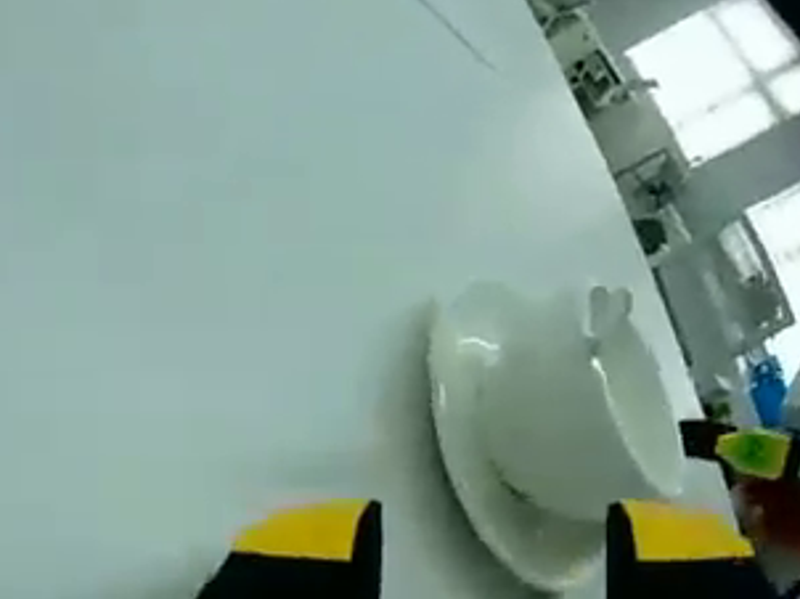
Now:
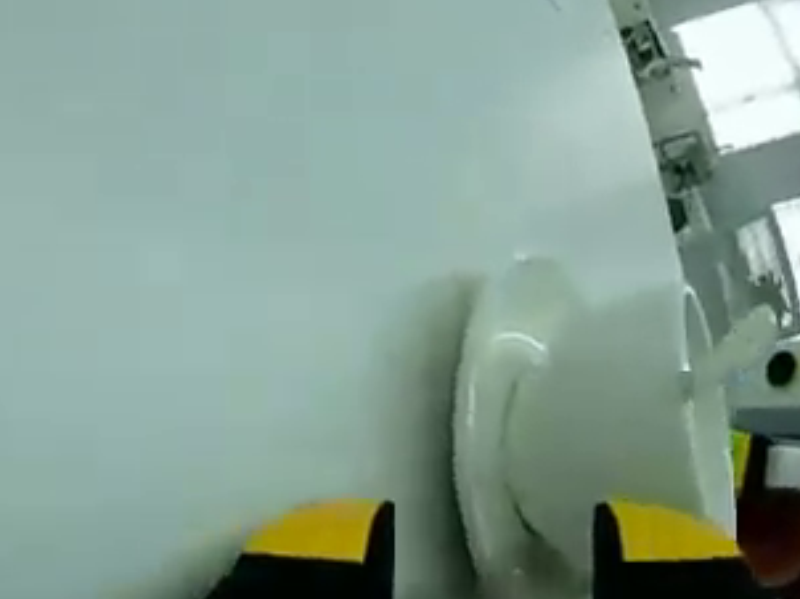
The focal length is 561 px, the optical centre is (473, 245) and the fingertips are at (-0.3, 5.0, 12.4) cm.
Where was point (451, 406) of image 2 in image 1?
[431, 409]
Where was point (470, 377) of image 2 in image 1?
[440, 383]
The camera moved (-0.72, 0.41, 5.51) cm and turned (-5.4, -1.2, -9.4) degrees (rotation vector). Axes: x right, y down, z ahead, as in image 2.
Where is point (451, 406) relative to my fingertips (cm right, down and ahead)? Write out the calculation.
Match in image 1: (431, 409)
Lens distortion: too large to triangulate
Depth by eye ≈ 16.8 cm
Right of the camera ≈ -0.7 cm
Down from the camera ≈ 5.0 cm
From the fingertips = (right, down, depth) - fingertips = (-0.7, 5.0, 16.8) - (-0.3, 5.0, 12.4) = (-0.4, 0.0, 4.4) cm
Between the fingers? no
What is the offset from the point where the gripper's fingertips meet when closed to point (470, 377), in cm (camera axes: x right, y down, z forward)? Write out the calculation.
Match in image 1: (440, 383)
Lens distortion: too large to triangulate
Depth by eye ≈ 15.8 cm
Right of the camera = (x - centre x) * depth / focal length = (470 - 473) * 15.8 / 561 = -0.1 cm
Down from the camera = (y - centre y) * depth / focal length = (377 - 245) * 15.8 / 561 = 3.7 cm
From the fingertips = (right, down, depth) - fingertips = (-0.1, 3.7, 15.8) - (-0.3, 5.0, 12.4) = (0.2, -1.3, 3.4) cm
Between the fingers? no
